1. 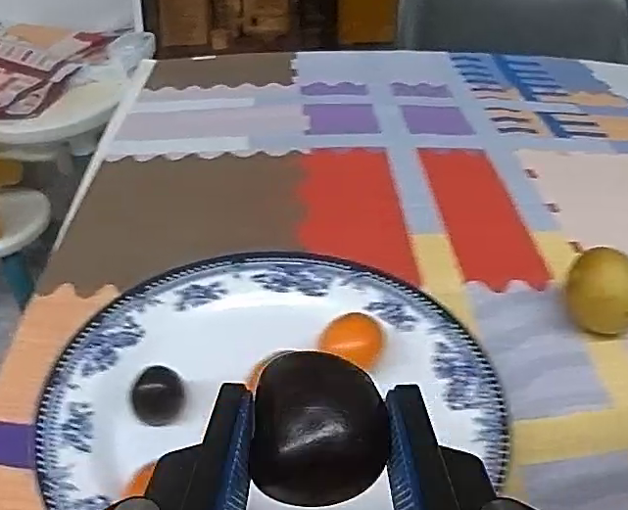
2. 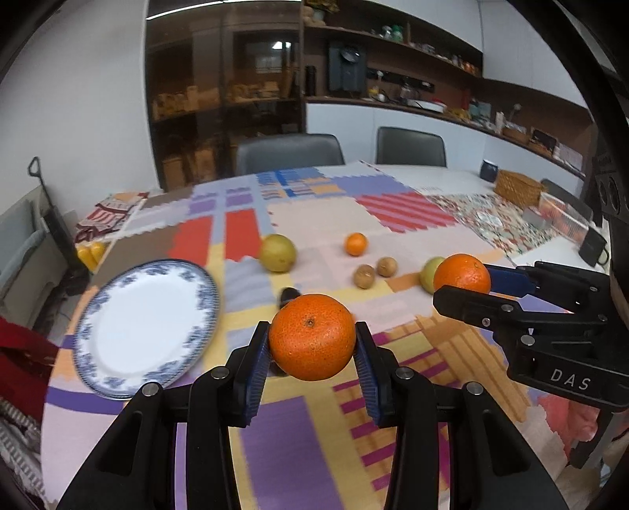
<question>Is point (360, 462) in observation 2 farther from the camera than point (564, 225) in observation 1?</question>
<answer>no</answer>
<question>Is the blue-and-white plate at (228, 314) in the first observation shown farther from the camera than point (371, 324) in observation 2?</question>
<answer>yes</answer>
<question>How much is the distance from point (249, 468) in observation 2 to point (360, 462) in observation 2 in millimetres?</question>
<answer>83 mm</answer>
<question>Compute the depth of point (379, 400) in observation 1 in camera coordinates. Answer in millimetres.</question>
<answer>111 mm</answer>
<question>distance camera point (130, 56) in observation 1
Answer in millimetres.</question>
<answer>1216 mm</answer>
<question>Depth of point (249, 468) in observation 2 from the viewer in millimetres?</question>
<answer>130 mm</answer>
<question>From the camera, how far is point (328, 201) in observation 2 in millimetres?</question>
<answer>498 mm</answer>
